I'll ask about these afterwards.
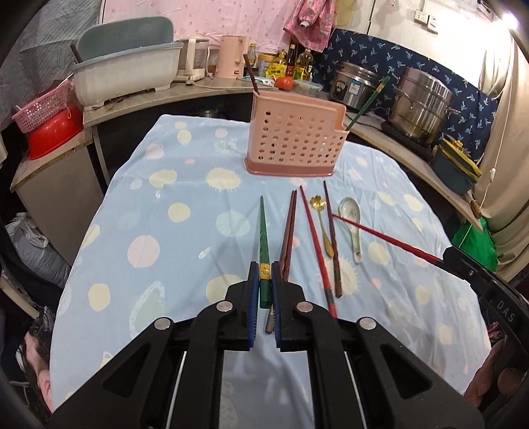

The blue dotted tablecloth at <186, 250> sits 23.3 centimetres from the camera.
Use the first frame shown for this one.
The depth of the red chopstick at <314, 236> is 28.3 centimetres.
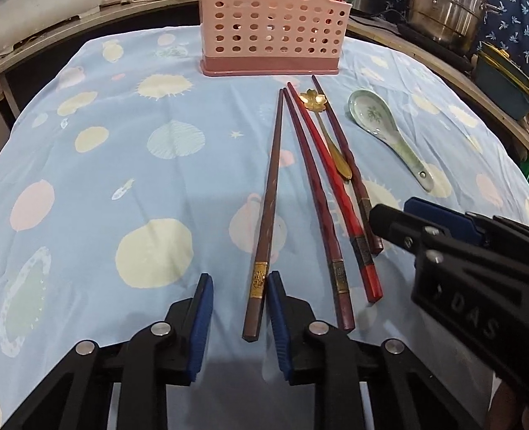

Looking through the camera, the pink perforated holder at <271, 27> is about 23.5 centimetres away.
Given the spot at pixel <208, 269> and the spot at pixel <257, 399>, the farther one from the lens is the spot at pixel <208, 269>.
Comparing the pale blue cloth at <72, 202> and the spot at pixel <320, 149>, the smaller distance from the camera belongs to the pale blue cloth at <72, 202>.
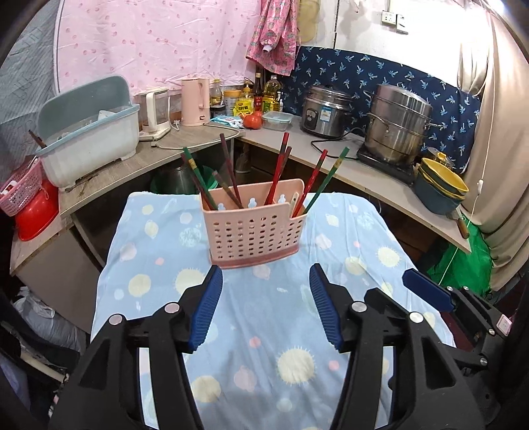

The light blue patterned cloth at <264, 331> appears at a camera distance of 29.4 centimetres.
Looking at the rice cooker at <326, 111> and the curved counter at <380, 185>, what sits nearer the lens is the curved counter.
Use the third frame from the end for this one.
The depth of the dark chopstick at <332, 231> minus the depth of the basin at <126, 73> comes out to -11.7 centimetres.
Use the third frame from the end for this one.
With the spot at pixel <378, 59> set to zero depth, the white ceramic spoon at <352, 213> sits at -49.5 centimetres.
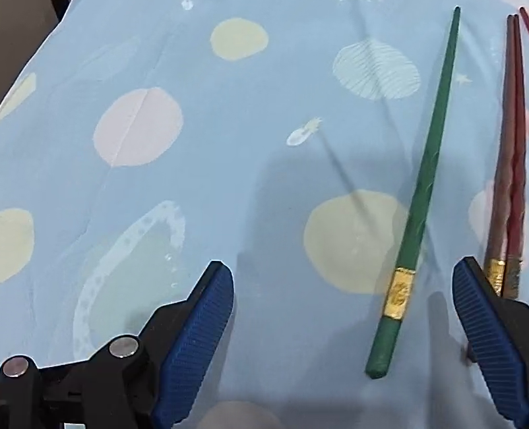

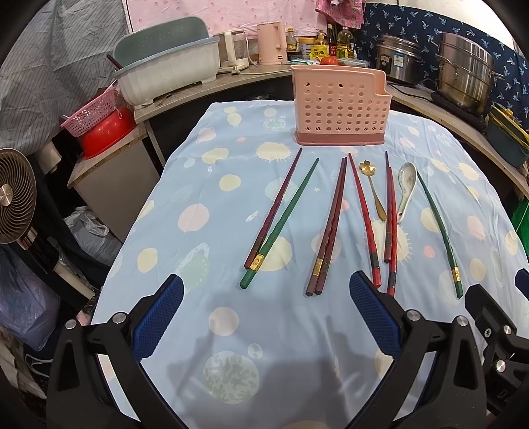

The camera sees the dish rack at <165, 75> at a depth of 51.4 centimetres.
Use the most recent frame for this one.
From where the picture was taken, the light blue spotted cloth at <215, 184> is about 30.2 centimetres away.
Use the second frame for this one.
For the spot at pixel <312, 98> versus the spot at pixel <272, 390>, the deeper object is the spot at pixel <312, 98>.
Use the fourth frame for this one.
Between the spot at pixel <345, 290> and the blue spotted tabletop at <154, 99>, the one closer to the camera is the spot at pixel <345, 290>.
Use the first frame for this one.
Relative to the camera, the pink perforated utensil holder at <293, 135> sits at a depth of 32.6 centimetres.
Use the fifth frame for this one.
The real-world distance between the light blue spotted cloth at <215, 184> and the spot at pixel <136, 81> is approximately 55.3 centimetres.
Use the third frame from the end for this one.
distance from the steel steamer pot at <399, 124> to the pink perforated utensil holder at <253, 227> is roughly 70.3 centimetres
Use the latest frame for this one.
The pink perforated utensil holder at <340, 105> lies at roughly 29.4 centimetres from the camera.
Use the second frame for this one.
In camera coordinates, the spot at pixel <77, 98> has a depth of 21.7 centimetres.
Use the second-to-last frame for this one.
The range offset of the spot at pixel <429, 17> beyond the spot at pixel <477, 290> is 12.9 centimetres.
